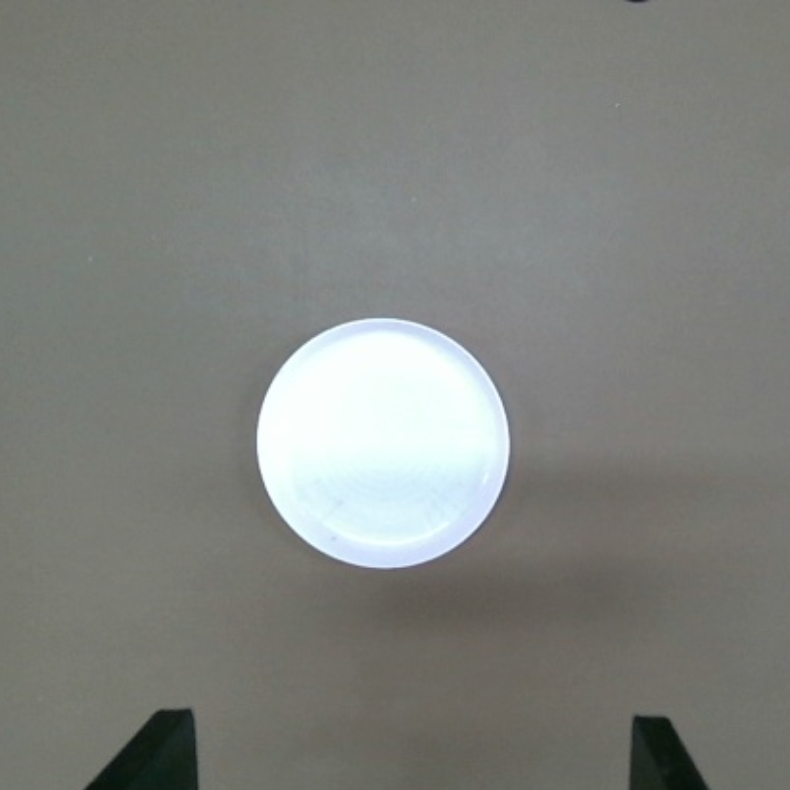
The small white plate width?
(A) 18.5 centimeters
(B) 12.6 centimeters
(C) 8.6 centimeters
A
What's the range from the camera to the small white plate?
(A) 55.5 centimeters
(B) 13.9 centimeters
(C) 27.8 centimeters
A
